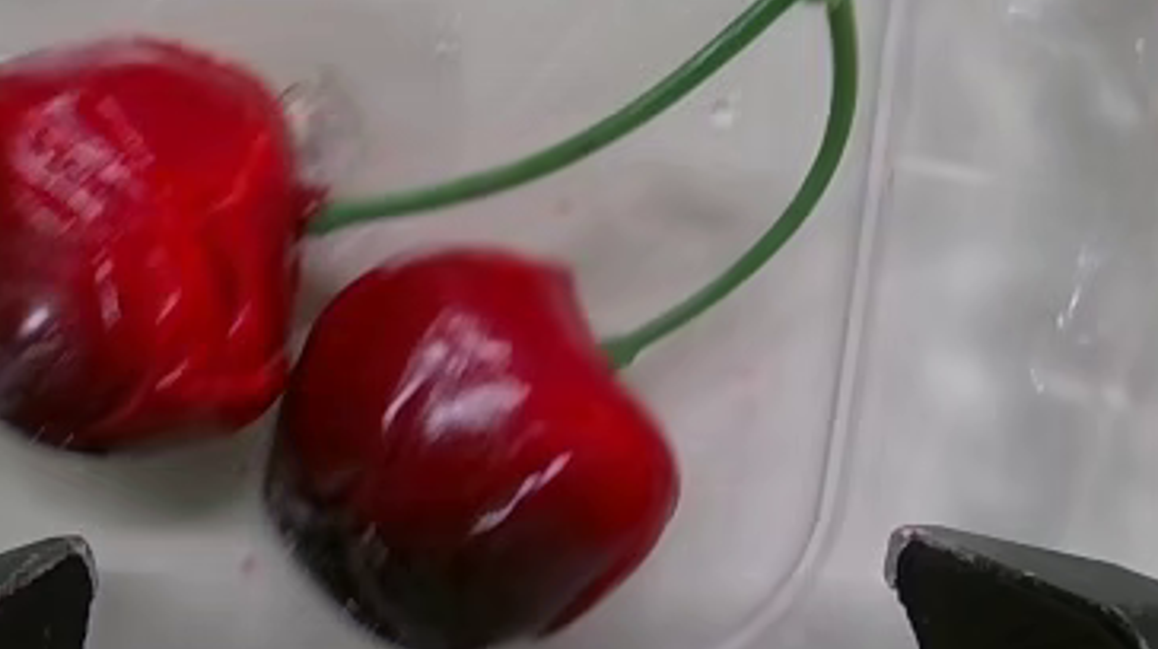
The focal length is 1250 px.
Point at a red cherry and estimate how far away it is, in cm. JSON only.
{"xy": [466, 478], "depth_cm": 9.5}
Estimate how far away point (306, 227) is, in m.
0.111
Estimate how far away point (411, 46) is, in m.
0.112
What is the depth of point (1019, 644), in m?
0.084
